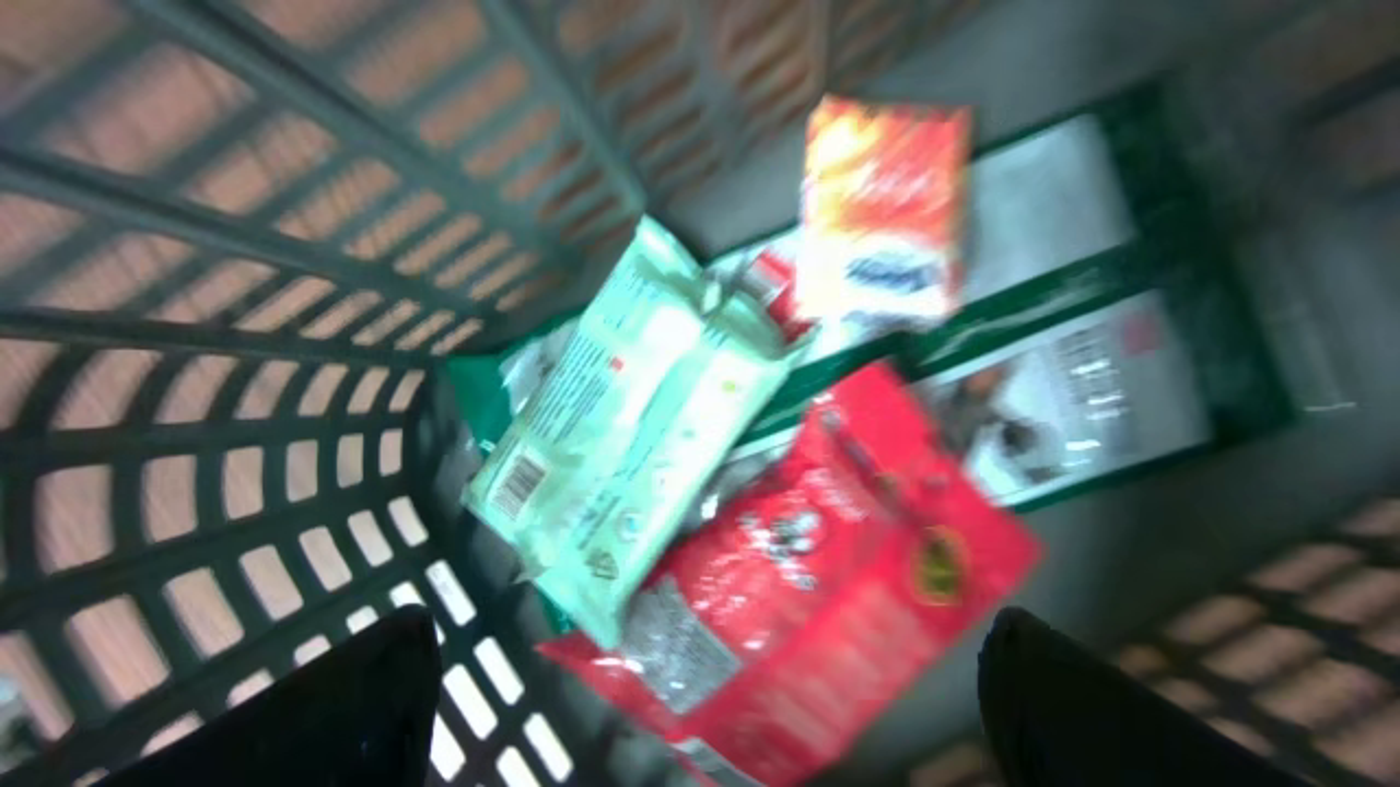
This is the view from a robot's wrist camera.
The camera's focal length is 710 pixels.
Input: Give me the range from the camera to the pale green soft plastic pouch.
[A] 43.2 centimeters
[B] 24.2 centimeters
Output: B
Input: How long is the pale green soft plastic pouch physically?
[A] 7.6 centimeters
[B] 4.9 centimeters
[C] 11.8 centimeters
[D] 18.4 centimeters
Output: C
Input: In this picture, how far from the camera is the red pack at (858, 556)?
[A] 7.2 centimeters
[B] 24.5 centimeters
[C] 13.3 centimeters
Output: B
